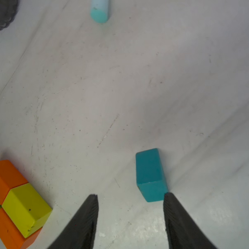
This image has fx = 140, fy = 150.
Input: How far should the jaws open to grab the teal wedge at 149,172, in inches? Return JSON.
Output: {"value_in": 1.3}
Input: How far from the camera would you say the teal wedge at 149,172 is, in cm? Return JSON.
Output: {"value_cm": 15.8}
